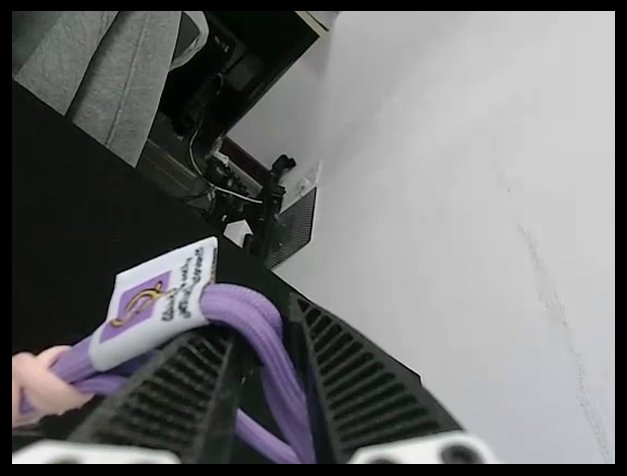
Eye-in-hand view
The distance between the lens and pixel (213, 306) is 109 millimeters.
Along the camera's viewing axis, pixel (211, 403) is 90 millimeters out.
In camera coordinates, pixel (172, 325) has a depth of 111 millimeters.
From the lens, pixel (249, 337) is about 109 millimeters away.
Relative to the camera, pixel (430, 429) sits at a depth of 84 millimeters.
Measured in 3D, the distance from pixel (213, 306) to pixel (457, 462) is 58 millimeters.
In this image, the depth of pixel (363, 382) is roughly 93 millimeters.
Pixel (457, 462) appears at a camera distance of 75 millimeters.
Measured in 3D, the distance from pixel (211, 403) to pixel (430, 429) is 39 millimeters.
